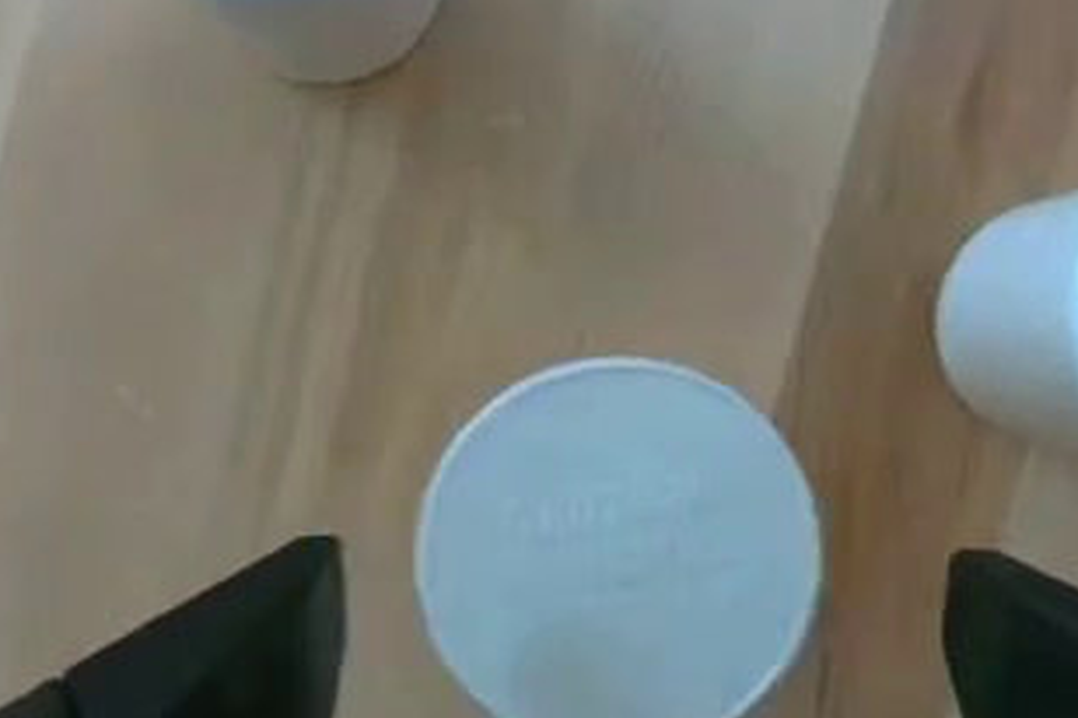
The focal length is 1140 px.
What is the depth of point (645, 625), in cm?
12.5
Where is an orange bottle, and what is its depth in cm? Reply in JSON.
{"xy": [617, 555], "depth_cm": 12.5}
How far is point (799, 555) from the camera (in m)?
0.125
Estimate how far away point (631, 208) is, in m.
0.188
